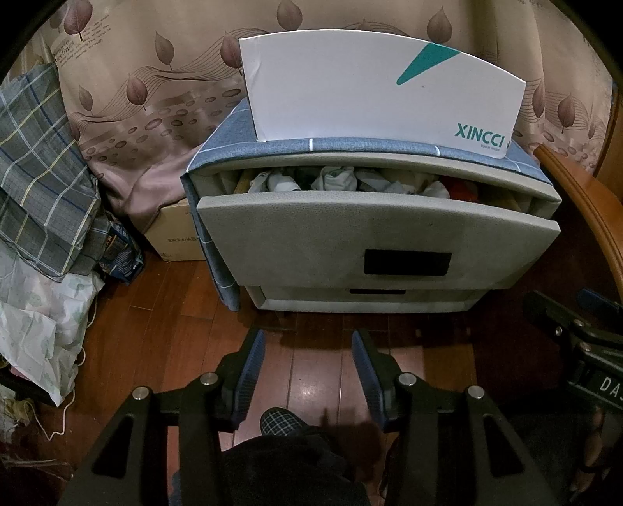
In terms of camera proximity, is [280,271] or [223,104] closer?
[280,271]

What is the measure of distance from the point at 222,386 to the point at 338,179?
259mm

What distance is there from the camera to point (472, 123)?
0.185 m

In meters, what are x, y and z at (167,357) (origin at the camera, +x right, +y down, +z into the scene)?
(-0.408, 0.261, 0.569)

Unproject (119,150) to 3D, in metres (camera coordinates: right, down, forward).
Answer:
(-0.571, -0.354, 0.485)

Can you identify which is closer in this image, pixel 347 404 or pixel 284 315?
pixel 347 404

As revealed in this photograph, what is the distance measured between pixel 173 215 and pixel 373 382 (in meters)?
0.650

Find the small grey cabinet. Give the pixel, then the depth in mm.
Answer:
(428, 164), 206 mm

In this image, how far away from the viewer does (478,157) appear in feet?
0.677

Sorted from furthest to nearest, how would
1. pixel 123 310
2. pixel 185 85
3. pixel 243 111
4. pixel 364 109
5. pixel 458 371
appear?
pixel 123 310
pixel 458 371
pixel 185 85
pixel 243 111
pixel 364 109

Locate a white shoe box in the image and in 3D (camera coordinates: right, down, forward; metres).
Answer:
[370, 86], at (0.059, -0.173, 0.175)

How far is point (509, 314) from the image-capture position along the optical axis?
1.237 ft

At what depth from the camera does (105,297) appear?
0.686 metres

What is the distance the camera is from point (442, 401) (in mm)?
63

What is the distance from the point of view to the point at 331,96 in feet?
0.619

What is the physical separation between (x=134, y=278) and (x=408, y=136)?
934 millimetres

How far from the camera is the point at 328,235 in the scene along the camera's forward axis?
0.261 metres

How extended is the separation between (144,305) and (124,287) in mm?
159

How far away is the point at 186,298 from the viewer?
2.211 feet
